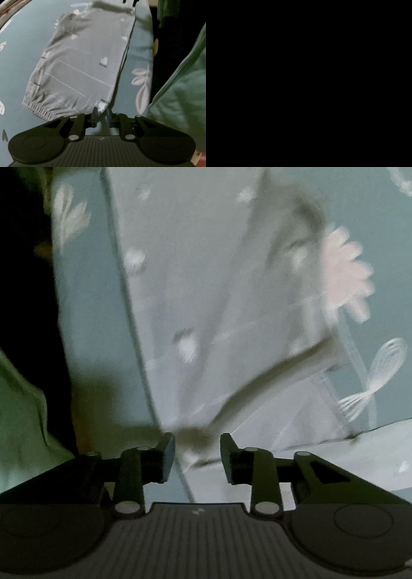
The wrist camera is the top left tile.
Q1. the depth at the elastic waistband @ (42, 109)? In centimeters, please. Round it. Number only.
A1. 18

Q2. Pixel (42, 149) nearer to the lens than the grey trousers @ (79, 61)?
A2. Yes

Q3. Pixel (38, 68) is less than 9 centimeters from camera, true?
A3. No

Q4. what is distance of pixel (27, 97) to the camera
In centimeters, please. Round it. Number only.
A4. 18

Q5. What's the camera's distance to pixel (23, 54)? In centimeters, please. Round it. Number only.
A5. 23

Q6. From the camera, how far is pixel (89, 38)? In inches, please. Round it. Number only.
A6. 10

